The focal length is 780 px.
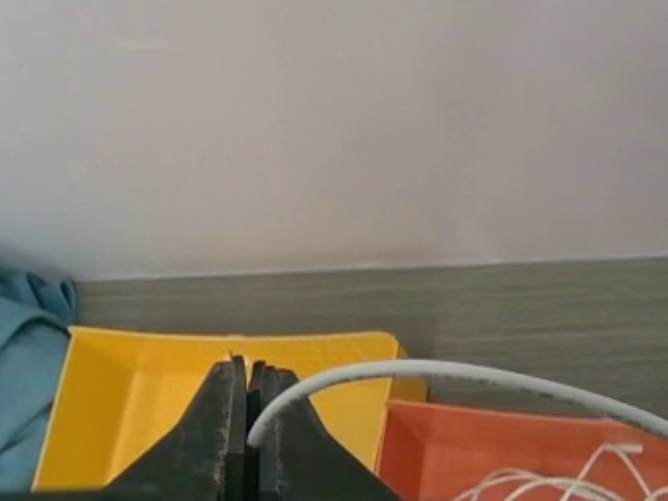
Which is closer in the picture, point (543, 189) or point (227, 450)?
point (227, 450)

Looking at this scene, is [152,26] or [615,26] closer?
[615,26]

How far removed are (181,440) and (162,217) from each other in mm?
325

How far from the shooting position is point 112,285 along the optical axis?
0.499 metres

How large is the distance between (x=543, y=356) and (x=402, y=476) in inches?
3.62

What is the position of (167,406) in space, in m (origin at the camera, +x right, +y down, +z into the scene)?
(-0.095, 0.090, 0.437)

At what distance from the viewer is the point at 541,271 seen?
1.310 ft

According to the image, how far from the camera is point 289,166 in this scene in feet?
1.150

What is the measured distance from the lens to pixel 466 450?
14.26 inches

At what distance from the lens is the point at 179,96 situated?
0.314 m

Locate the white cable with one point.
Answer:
[529, 382]

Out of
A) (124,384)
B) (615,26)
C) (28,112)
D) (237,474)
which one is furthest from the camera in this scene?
(124,384)

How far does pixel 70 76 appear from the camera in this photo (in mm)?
310

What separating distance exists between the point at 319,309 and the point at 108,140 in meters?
0.152

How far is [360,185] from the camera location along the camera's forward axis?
1.177ft

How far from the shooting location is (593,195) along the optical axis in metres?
0.342

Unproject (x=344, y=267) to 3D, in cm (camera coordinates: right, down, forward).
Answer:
(0.5, 1.0, 43.8)

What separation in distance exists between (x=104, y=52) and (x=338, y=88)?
0.090 meters
